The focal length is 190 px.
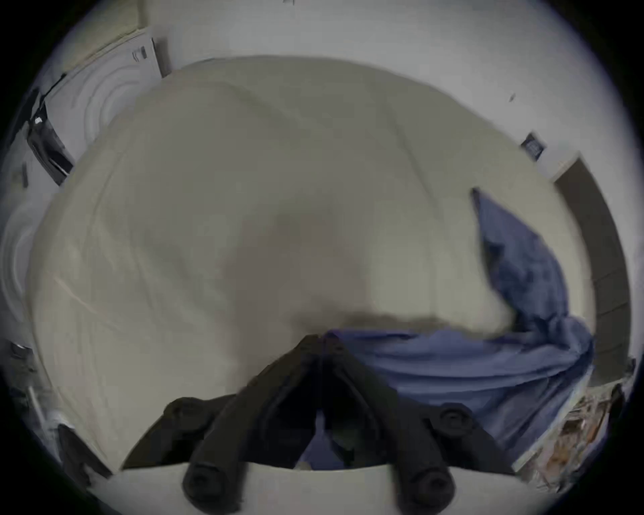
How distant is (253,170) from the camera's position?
155 millimetres

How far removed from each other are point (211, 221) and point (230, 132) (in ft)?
0.43

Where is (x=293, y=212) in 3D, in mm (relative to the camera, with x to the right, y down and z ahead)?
(-22, -36, 143)

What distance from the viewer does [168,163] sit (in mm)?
154

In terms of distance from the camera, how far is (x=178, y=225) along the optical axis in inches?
5.07

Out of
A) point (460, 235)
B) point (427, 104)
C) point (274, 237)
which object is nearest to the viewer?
point (274, 237)

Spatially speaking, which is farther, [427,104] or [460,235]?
[427,104]

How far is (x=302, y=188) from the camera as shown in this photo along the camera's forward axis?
0.15 meters

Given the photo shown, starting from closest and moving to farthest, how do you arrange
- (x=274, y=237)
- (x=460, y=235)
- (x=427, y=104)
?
(x=274, y=237)
(x=460, y=235)
(x=427, y=104)

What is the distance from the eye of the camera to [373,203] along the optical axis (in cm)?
15.5

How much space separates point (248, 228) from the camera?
0.441ft

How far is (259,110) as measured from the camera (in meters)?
0.20

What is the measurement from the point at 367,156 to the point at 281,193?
0.336ft

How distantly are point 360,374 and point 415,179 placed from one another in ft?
0.62

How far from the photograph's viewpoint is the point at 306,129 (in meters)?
0.19

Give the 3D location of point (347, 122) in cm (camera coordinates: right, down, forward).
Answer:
(3.2, -17.7, 20.6)

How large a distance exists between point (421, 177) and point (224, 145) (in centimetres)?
21.9

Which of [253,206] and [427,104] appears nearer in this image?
[253,206]

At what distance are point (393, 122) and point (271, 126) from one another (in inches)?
7.02

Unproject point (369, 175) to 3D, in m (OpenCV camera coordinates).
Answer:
(0.044, -0.079, 0.167)

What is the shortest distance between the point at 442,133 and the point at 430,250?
26.5 cm

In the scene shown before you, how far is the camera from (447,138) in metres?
0.24

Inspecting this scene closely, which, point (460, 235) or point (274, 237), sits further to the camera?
point (460, 235)
